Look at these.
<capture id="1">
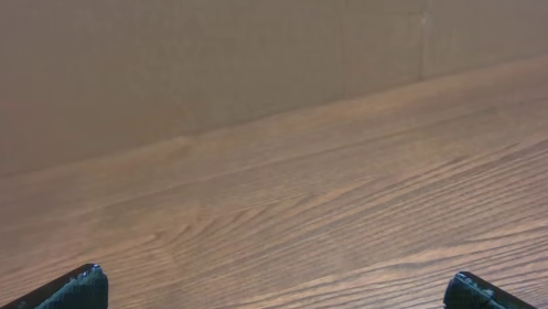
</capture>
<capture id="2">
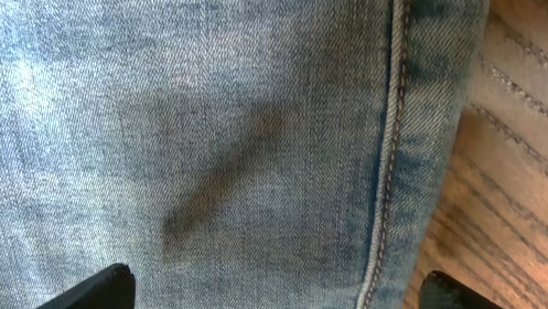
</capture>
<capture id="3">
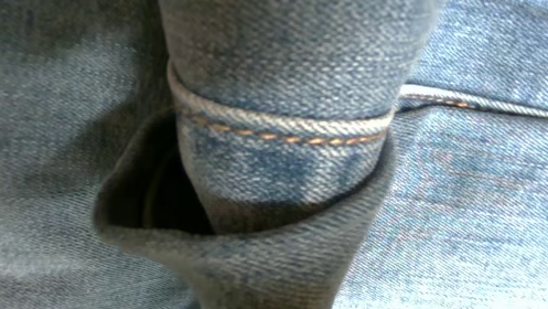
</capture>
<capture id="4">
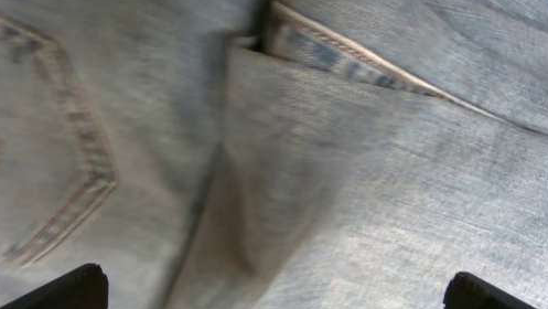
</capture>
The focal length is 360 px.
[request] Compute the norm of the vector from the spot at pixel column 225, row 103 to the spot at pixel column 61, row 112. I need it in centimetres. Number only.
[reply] 6.8
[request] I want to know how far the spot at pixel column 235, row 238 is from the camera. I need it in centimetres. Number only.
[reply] 17.8
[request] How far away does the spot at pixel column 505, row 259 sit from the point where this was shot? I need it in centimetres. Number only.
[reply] 20.6
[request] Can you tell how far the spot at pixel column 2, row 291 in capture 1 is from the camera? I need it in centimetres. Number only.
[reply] 36.2
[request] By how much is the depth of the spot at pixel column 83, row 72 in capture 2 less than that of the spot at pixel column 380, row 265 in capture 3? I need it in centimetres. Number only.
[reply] 2.3
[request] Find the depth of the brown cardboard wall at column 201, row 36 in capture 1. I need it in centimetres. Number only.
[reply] 54.8
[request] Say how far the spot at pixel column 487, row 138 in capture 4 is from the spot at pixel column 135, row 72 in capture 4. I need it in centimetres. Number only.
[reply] 16.5
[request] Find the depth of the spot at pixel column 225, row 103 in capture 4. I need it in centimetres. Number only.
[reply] 15.6
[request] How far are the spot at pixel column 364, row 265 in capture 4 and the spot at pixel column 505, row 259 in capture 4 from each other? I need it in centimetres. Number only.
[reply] 8.7
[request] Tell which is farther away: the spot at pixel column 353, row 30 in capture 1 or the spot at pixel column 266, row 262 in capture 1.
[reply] spot at pixel column 353, row 30 in capture 1
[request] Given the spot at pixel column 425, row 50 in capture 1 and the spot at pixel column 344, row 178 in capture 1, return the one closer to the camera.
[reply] spot at pixel column 344, row 178 in capture 1
